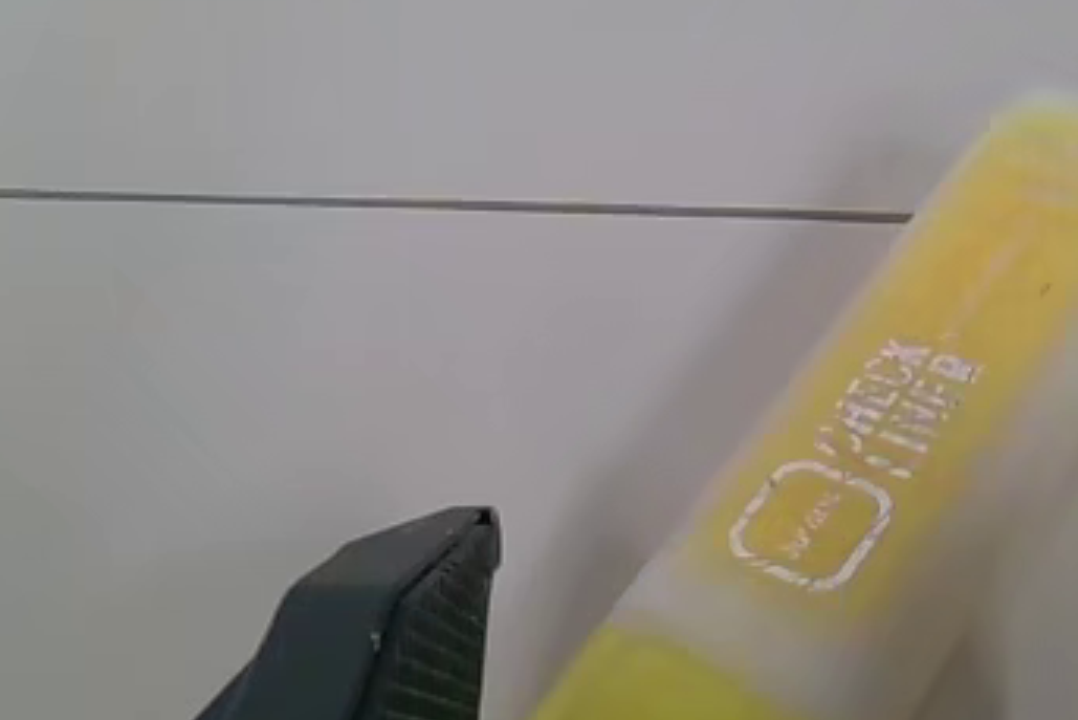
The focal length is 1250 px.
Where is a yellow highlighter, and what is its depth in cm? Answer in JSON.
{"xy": [850, 646], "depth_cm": 10.6}
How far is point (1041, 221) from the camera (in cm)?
13.6
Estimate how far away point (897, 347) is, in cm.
12.6
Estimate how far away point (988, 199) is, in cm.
13.9
